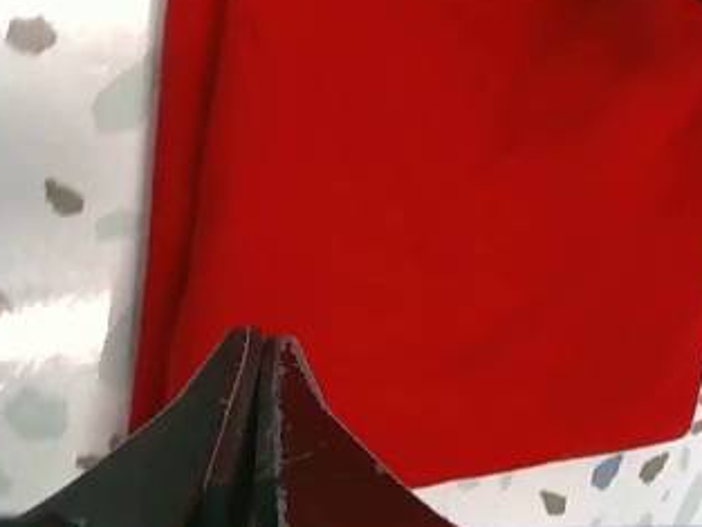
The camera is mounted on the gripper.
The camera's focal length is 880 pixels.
[request] Camera distance of point <476, 99>?
Options: 145 mm | 243 mm | 86 mm | 51 mm
[reply] 243 mm
[request] How much distance separates the camera from point <528, 478>?
Options: 313 mm | 171 mm | 93 mm
[reply] 313 mm
[request] closer to camera: point <420, 283> or point <106, 254>?
Options: point <106, 254> | point <420, 283>
[reply] point <106, 254>
[request] Compared with point <436, 209>, is point <254, 97> closer to the camera?
Options: No | Yes
[reply] Yes
[request] How far is point <420, 283> to point <436, 209>?
Options: 40 mm | 21 mm | 6 mm | 11 mm
[reply] 21 mm
